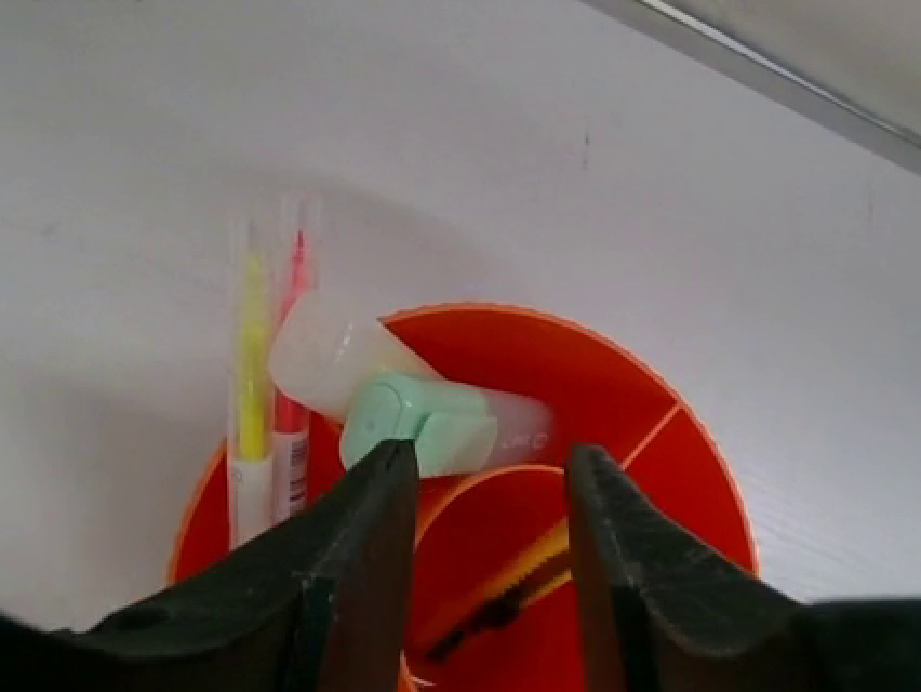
Q: Which side edge of the image is the yellow pen at 256,392 not close to, right or left?
A: right
Q: In 'the pink pen at 299,213 is ___ the camera than the yellow pen at 256,392', which phrase, farther from or closer to, would make the sentence right?
A: farther from
Q: Someone ordered these by distance from the lens, farthest first: the pink pen at 299,213, then the yellow pen at 256,392. Is that correct or wrong?
A: correct
Q: To push the yellow pen at 256,392 off the nearer of the photo's left and right edges, which side of it do I poke, right or left?
A: right
